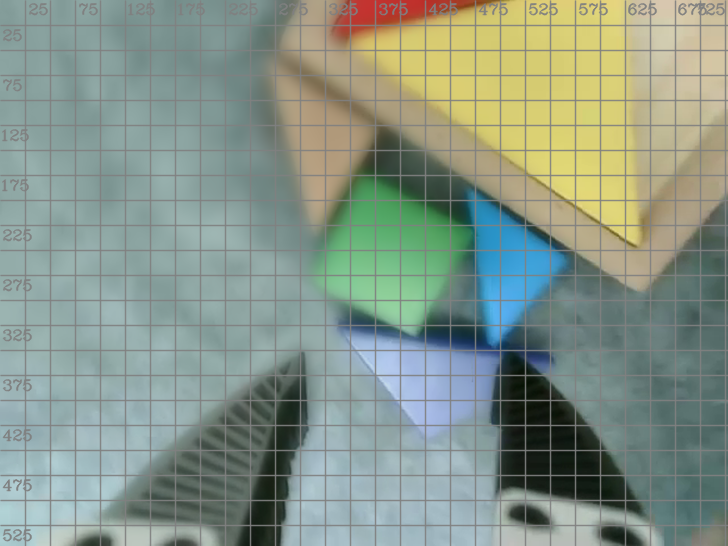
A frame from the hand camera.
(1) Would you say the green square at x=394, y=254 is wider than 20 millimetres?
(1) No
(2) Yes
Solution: 2
